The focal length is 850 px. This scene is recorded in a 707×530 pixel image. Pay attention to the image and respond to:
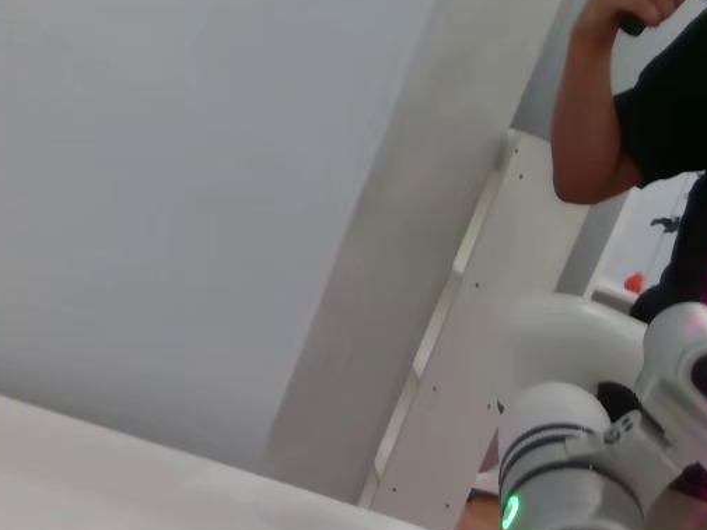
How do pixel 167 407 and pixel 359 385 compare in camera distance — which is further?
pixel 359 385

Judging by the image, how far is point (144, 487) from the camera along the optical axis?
0.61 meters

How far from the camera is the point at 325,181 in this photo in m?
0.68

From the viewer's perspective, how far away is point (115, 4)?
62.5 cm

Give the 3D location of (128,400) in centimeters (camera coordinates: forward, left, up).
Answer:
(70.9, 18.5, -11.2)

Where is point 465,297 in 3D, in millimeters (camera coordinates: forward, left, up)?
(1558, -205, -59)

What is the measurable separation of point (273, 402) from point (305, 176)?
19.6 centimetres

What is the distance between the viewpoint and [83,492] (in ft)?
1.89

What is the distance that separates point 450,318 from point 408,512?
41.4cm

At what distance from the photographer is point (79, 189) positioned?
65.9 centimetres

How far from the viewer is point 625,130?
0.83 meters

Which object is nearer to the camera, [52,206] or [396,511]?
[52,206]

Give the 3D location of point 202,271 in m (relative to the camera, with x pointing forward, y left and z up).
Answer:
(0.688, 0.122, -0.006)

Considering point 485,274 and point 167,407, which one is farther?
point 485,274

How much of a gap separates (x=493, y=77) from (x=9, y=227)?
0.97m

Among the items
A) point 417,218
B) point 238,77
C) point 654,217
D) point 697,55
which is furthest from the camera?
point 654,217

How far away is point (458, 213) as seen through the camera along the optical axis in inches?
59.69

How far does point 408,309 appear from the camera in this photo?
5.140 ft

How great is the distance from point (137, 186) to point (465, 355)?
3.384ft

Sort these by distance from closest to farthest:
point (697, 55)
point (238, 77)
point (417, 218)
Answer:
point (238, 77) < point (697, 55) < point (417, 218)

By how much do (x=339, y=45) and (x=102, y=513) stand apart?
0.37 metres

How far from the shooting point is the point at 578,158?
847 mm

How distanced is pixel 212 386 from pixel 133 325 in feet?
0.27
